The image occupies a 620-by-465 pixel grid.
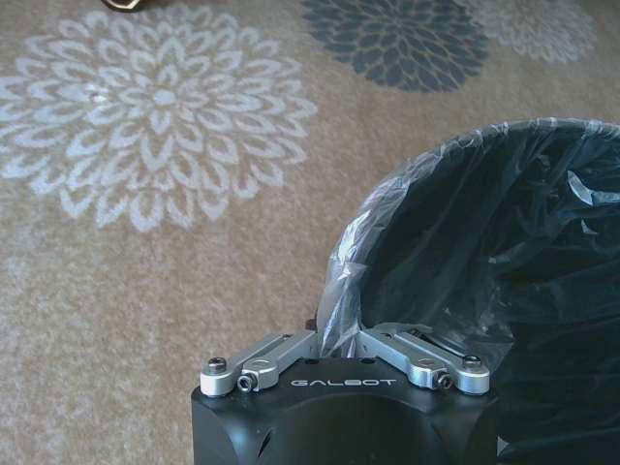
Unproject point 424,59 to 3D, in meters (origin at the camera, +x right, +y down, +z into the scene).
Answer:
(0.211, -0.333, 0.709)

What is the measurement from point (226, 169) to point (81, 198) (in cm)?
18.3

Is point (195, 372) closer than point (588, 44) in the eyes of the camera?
Yes

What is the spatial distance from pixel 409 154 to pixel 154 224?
0.387 m

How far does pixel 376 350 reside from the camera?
15.1 centimetres

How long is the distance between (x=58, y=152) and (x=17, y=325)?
22.6 cm

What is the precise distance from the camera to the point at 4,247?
1.409ft

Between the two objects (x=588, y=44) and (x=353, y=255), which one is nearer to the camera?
(x=353, y=255)

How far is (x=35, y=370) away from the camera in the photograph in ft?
1.254

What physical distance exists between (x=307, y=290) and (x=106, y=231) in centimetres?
25.4

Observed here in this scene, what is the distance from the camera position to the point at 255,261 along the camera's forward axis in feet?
1.561

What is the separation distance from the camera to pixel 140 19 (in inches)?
24.63

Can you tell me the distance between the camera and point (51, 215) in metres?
0.456

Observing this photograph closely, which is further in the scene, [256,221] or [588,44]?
[588,44]

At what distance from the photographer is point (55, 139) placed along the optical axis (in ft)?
1.644

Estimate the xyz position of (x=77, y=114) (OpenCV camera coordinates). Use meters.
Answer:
(-0.323, -0.170, 0.524)

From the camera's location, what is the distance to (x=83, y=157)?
19.57 inches

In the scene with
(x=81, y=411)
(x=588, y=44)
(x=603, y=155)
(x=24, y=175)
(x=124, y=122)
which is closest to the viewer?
(x=603, y=155)

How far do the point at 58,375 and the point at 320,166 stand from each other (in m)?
0.403

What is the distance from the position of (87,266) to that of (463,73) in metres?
0.696

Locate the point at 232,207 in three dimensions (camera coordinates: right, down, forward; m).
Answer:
(-0.103, -0.040, 0.502)

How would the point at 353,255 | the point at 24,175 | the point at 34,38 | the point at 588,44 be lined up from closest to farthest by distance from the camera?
1. the point at 353,255
2. the point at 24,175
3. the point at 34,38
4. the point at 588,44

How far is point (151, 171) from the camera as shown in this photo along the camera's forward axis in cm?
50.5
